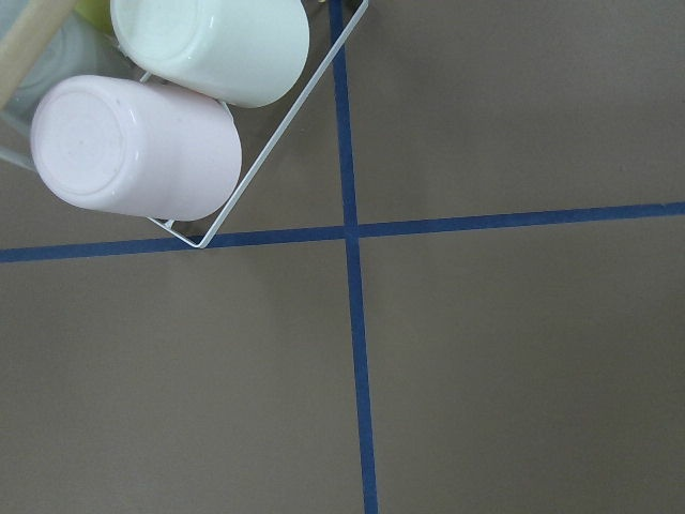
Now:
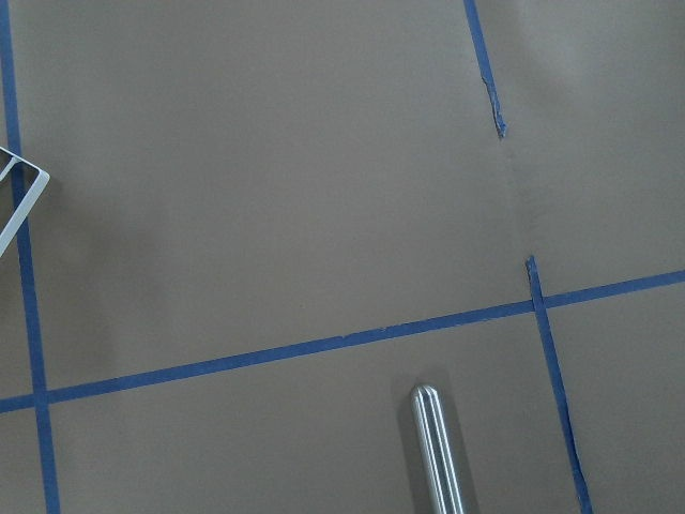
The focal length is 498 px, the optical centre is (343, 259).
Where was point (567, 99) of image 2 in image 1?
out of view
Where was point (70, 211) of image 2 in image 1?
[387, 42]
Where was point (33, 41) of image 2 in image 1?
out of view
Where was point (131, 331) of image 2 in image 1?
[444, 173]
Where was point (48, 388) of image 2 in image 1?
[359, 222]
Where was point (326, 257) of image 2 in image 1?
[653, 118]
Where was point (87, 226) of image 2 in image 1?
[404, 59]
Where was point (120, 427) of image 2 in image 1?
[428, 269]
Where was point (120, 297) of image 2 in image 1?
[434, 137]
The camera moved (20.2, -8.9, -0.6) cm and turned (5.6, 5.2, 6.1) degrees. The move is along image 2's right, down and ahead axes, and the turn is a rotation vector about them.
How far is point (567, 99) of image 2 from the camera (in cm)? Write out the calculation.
In image 1: out of view, so can't triangulate
Depth by eye ≈ 44.4 cm
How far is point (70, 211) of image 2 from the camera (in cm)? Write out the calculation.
In image 1: (387, 42)
Lens distortion: small
With the camera's turn undone = (387, 42) rotated by (-5.6, -5.2, -6.1) degrees = (321, 97)
Shift in x = 321 − 70 = 251 px
Pixels from centre = 321 − 343 = -22 px
Depth = (focal length × move right − pixels from centre × move ahead) / shift = (498 × 20.2 − (-22) × (-0.6)) / 251 = (10059.6 − 13.2) / 251 = 10046.4 / 251 = 40.0 cm
